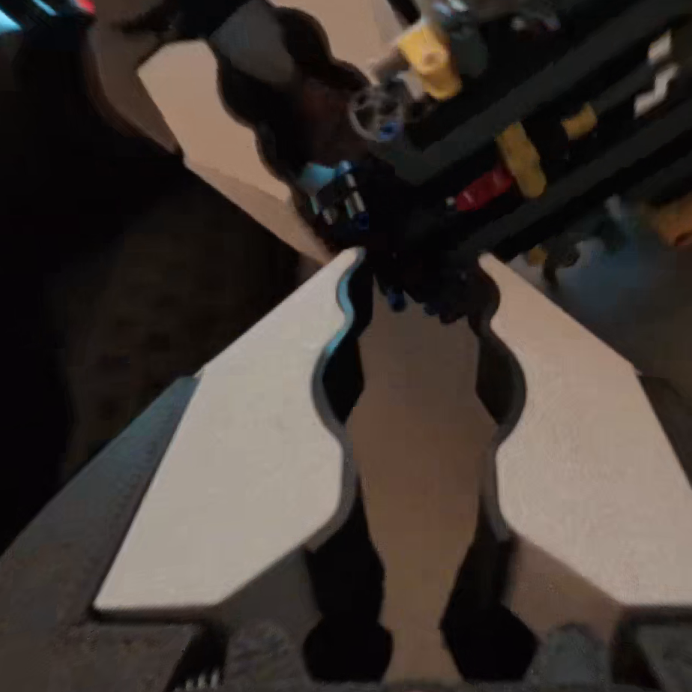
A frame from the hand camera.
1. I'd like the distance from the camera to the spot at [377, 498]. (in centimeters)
19.0 centimeters.
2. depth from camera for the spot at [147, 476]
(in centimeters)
8.3 centimeters.
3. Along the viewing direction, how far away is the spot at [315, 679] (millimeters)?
171 millimeters.
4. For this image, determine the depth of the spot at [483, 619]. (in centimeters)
15.4 centimeters.
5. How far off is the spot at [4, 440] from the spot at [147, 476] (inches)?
16.1 inches.
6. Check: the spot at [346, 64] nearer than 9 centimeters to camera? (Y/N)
N.
